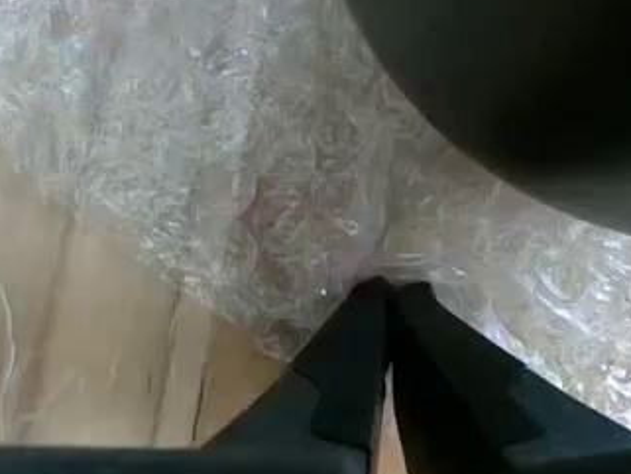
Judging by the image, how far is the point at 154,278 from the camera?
0.286ft

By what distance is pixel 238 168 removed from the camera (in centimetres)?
9.0

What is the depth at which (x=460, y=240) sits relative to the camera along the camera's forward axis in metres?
0.09

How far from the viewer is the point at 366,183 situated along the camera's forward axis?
0.299 ft

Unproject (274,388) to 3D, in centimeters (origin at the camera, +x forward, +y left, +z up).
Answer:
(6.7, 0.4, -1.6)

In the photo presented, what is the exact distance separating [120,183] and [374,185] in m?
0.04

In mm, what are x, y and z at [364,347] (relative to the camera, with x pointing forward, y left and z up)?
(75, -6, -13)

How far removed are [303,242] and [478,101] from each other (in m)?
0.03

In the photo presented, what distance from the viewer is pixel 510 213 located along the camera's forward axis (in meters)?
0.09

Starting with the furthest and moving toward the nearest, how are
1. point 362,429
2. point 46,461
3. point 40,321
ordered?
point 40,321, point 362,429, point 46,461

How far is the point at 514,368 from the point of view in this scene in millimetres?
70

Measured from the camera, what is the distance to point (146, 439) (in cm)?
8.9

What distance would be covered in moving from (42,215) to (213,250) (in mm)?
23

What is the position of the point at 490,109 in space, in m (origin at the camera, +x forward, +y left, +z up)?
(0.077, -0.022, 0.016)

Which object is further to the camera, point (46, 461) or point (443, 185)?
point (443, 185)

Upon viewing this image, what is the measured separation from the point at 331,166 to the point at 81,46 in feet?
0.12

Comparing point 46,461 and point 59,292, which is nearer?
point 46,461

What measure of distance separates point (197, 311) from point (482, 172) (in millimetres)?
46

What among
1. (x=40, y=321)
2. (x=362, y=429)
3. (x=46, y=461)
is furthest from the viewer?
(x=40, y=321)

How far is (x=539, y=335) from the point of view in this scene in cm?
9.4

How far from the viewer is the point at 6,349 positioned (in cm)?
8.5

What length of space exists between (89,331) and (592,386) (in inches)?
2.87

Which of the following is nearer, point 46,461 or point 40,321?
point 46,461
